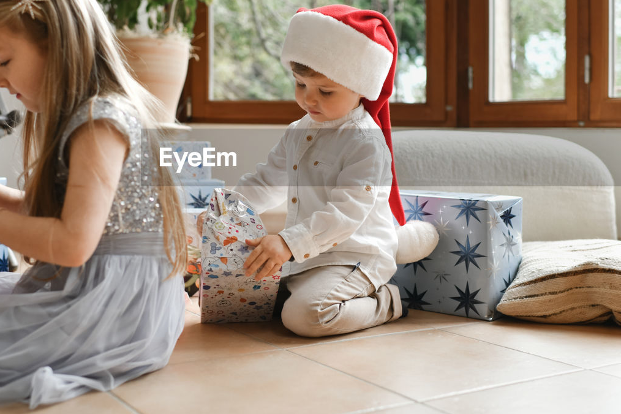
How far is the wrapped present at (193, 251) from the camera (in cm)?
157.7
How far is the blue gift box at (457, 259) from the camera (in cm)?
151.2
